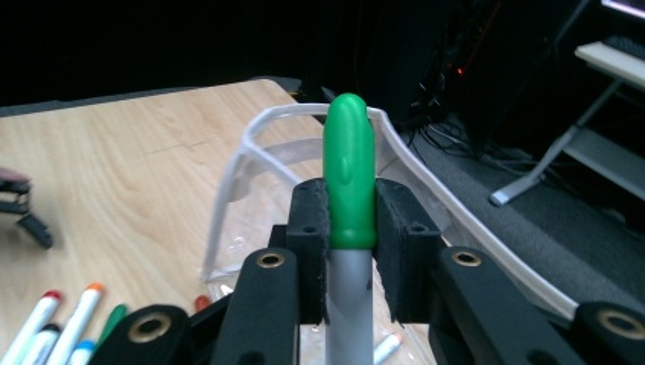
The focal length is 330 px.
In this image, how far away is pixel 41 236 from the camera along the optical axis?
33.8cm

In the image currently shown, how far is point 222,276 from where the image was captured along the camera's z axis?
14.69 inches

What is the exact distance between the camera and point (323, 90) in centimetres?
173.6

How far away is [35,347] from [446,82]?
203.2 centimetres

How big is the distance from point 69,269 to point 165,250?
93mm

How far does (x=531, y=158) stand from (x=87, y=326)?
217.6cm

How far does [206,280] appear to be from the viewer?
362mm

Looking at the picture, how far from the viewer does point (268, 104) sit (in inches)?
25.76

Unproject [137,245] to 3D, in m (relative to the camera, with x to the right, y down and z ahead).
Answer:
(-0.214, 0.073, 0.383)

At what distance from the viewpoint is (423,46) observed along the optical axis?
1.491m

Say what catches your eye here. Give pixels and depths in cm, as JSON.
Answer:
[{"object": "green-capped marker", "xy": [350, 183], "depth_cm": 10.8}]

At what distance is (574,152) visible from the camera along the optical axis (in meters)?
1.621

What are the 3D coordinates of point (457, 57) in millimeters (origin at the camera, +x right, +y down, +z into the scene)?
(780, -725, 1900)

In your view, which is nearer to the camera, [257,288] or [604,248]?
[257,288]

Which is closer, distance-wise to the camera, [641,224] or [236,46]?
[236,46]

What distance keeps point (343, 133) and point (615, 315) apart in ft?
0.278

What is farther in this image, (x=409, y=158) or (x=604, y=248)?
(x=604, y=248)

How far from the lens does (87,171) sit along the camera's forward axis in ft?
1.457
